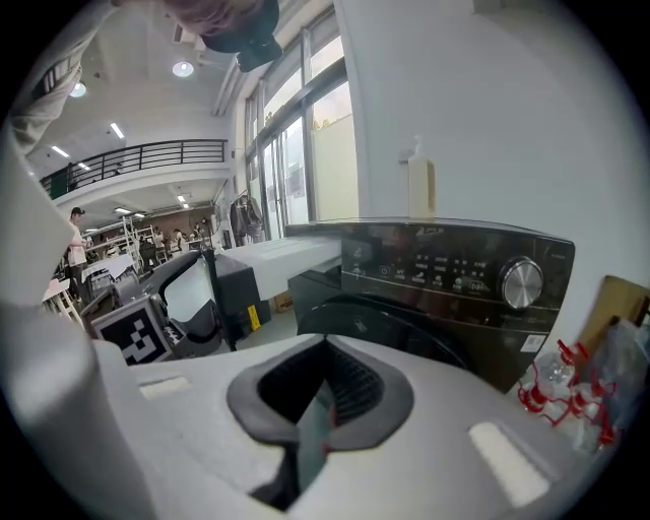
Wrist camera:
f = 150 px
> i need the depth for the control panel at pixel (458, 269)
No need to be exact. Use a full sentence.
Seen from the camera, the control panel at pixel (458, 269) lies at a depth of 163 millimeters.
> how far away is the spot at pixel (466, 213) from the camera in this shot
No need to be exact. Use a full sentence.
The range from the camera to the spot at pixel (466, 213) is 641 millimeters.
> Find the distance between the spot at pixel (213, 151) and the camera. No need to be exact. Use a full sentence.
Along the camera's viewing axis, the spot at pixel (213, 151) is 3446 millimeters out.
